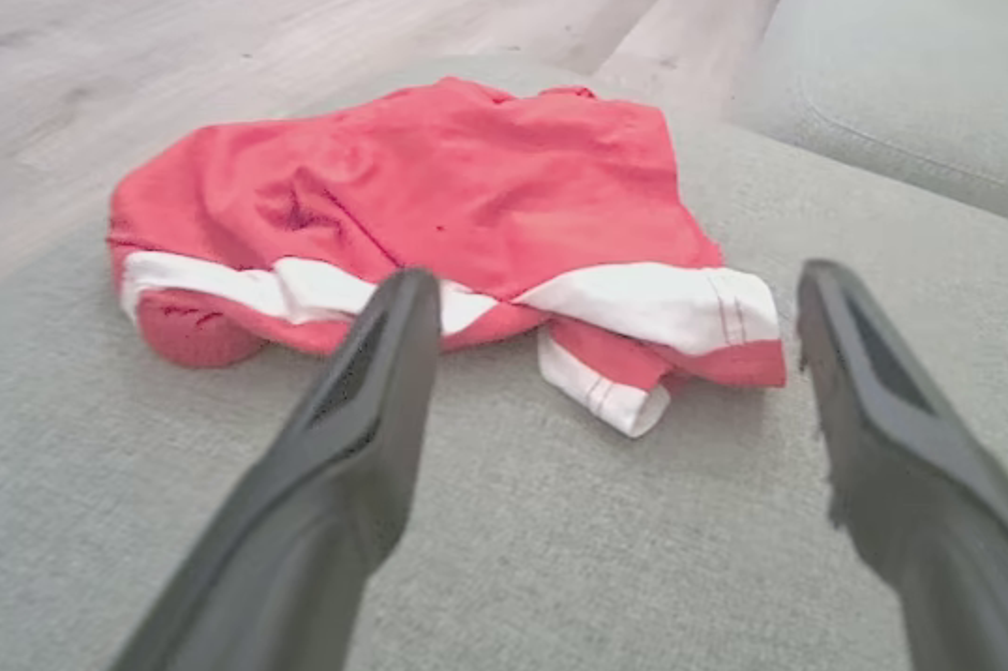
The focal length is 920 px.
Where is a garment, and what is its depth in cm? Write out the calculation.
Position in the image: (501, 190)
Edges: (118, 185), (766, 287)
Size in the image = sqrt((766 - 118)**2 + (287 - 185)**2) = 656 px
Real size ~ 22.0 cm
Depth = focal length * real size / size in the image = 920 * 22.0 / 656 = 30.9 cm
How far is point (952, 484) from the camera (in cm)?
7.3
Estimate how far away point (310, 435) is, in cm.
8.1
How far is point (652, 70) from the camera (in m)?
1.664
